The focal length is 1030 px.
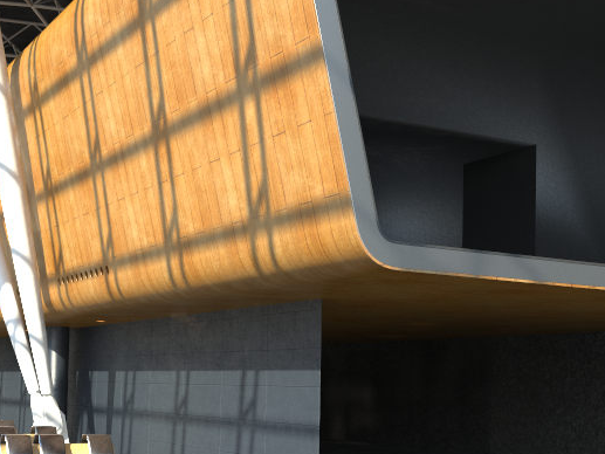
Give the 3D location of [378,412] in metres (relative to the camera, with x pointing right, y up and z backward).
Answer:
(2.36, -5.74, -31.71)

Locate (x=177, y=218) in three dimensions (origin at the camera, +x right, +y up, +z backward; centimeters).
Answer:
(-182, 12, -1498)

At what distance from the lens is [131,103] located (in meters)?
15.7

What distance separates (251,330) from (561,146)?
800 cm

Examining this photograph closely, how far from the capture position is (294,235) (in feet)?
40.4

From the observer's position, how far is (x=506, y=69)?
2062 centimetres

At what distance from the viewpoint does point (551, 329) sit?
2167 cm

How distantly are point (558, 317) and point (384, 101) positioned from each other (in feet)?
16.2

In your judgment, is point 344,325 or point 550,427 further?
point 550,427

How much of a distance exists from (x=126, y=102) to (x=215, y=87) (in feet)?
9.49

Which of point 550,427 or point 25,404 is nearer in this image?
point 550,427

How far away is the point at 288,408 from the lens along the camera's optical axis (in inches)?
619

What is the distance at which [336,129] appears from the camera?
11.3 meters

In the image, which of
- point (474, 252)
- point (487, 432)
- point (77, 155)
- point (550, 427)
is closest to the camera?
point (474, 252)

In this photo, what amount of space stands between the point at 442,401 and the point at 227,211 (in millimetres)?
17047

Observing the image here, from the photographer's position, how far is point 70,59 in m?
17.5

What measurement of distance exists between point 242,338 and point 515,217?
6.85 meters

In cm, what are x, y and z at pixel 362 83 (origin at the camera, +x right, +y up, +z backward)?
(105, 252, -1882)

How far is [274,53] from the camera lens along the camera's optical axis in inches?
476

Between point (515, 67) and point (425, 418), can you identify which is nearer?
point (515, 67)

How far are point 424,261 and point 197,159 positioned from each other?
3955mm

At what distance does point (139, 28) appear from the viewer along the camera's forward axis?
15017mm

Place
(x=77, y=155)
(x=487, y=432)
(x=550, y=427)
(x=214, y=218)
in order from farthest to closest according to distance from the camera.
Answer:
1. (x=487, y=432)
2. (x=550, y=427)
3. (x=77, y=155)
4. (x=214, y=218)
